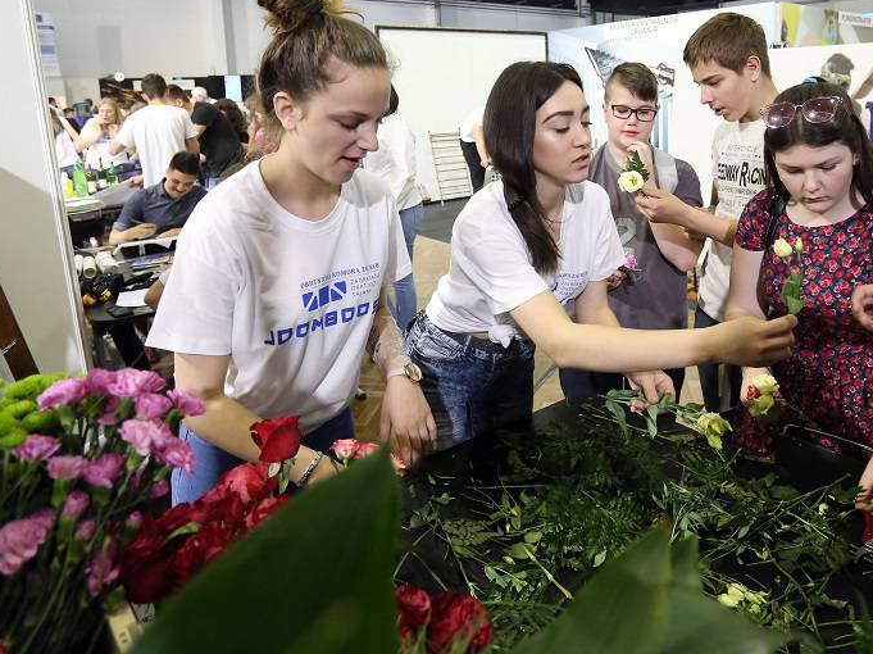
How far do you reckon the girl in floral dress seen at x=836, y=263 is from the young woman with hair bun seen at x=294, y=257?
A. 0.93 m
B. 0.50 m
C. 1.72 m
A
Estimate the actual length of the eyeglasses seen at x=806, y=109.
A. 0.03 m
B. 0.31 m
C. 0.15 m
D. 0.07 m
C
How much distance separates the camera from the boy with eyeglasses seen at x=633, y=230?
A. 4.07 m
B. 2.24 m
B
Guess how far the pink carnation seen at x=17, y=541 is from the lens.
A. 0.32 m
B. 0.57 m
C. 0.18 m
B
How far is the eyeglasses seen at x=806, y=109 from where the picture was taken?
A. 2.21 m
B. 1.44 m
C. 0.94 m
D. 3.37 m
B
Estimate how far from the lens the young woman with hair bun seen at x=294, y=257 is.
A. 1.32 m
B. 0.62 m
A
